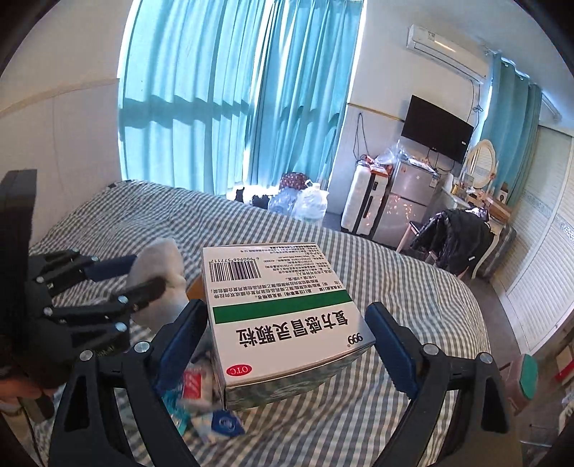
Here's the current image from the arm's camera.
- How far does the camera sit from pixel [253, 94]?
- The camera is 184.4 cm from pixel [253, 94].
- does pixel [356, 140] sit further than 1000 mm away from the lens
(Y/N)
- Y.
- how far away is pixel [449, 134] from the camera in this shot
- It's roughly 148.6 cm from the lens.
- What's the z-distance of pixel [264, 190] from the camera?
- Somewhere near 241.9 cm.
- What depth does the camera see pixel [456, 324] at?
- 39.7 cm or so.
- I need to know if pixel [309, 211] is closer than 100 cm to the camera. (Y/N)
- N.
